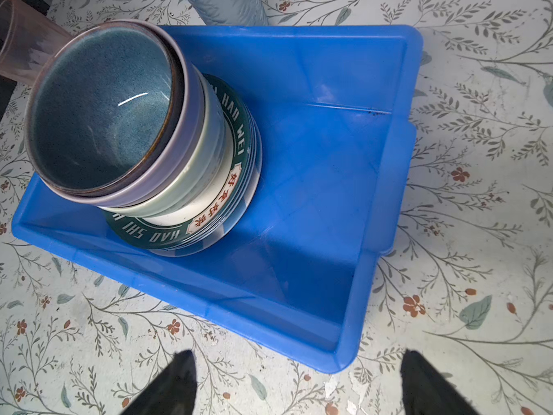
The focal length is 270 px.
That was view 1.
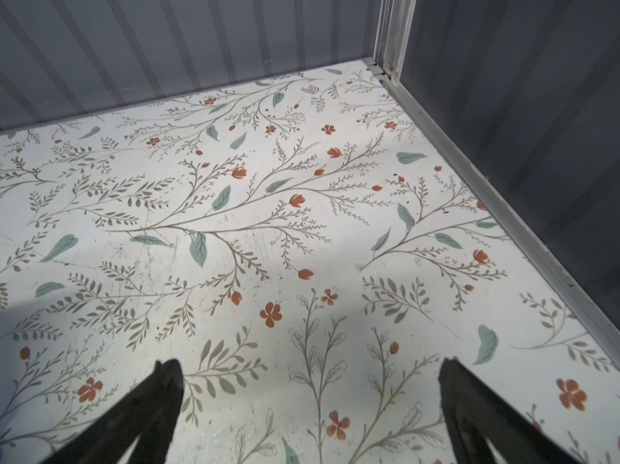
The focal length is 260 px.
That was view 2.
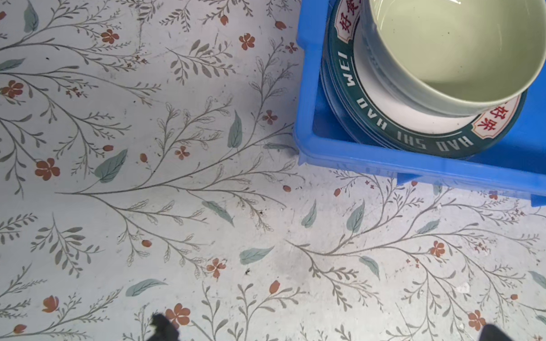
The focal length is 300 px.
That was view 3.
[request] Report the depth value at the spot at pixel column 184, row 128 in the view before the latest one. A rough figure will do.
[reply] 0.33 m
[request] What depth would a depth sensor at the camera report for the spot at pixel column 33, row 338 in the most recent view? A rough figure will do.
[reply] 0.28 m
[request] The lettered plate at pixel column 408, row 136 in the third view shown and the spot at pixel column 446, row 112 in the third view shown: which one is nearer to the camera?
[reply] The spot at pixel column 446, row 112 in the third view shown
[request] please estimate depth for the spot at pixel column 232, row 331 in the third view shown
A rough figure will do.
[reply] 0.27 m
